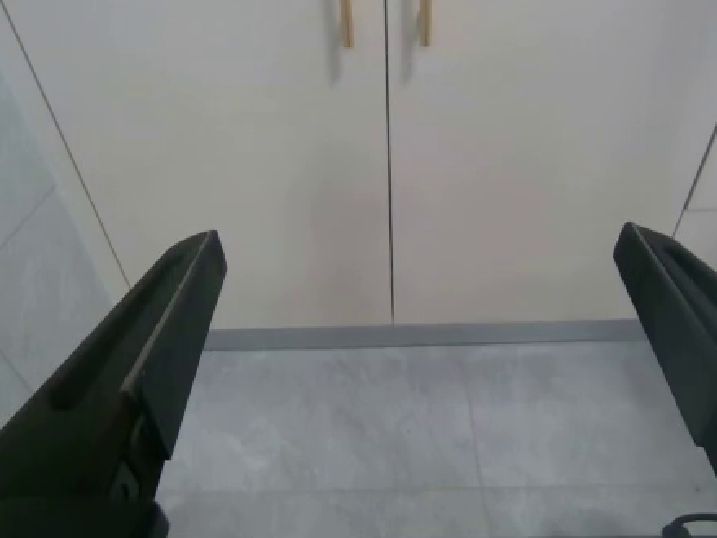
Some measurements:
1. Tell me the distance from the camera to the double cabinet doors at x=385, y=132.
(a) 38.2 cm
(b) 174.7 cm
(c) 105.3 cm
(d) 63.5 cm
(d)
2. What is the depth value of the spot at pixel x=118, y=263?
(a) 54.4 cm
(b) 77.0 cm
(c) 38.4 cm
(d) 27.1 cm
(b)
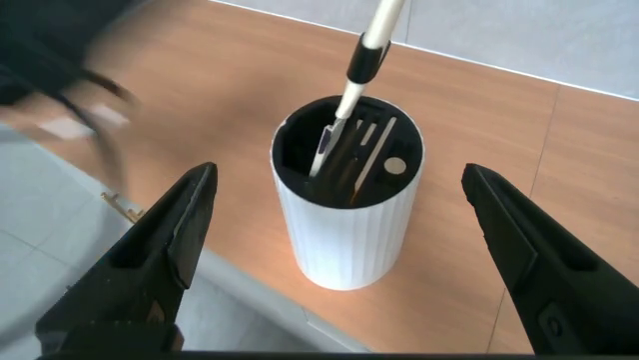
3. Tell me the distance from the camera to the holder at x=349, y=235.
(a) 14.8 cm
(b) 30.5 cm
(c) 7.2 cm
(b)
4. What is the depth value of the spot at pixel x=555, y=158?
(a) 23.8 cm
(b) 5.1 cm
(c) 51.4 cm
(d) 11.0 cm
(c)
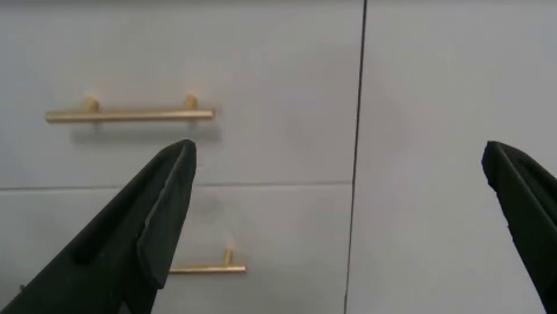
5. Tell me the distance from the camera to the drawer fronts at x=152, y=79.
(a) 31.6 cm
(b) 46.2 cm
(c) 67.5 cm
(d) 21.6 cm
(a)
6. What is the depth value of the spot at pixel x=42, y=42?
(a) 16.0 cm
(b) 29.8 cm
(b)
